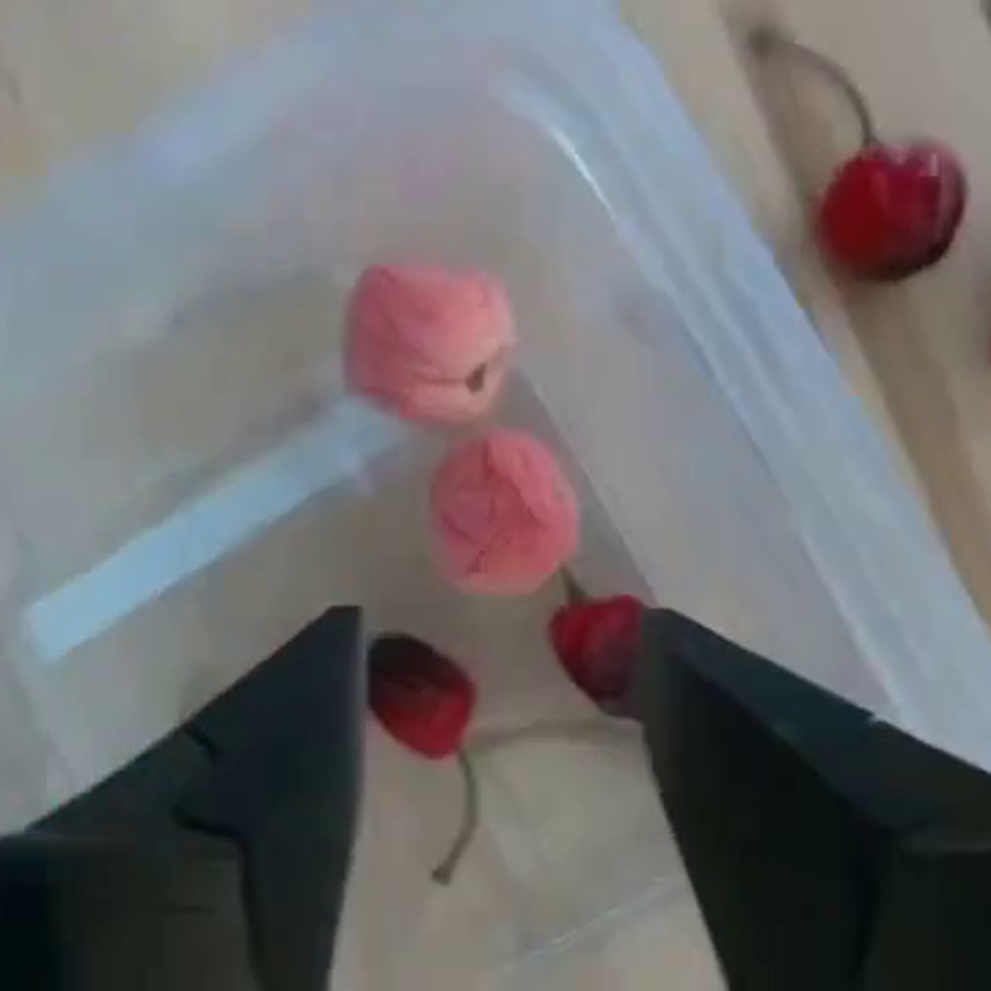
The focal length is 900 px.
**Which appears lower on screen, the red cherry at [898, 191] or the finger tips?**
The finger tips

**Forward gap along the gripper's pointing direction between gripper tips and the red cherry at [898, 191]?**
Approx. 6.8 cm

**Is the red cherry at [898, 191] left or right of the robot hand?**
Right

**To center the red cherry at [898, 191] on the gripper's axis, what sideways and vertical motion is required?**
6.9 cm right, then 5.1 cm up

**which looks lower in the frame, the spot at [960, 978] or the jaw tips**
The spot at [960, 978]

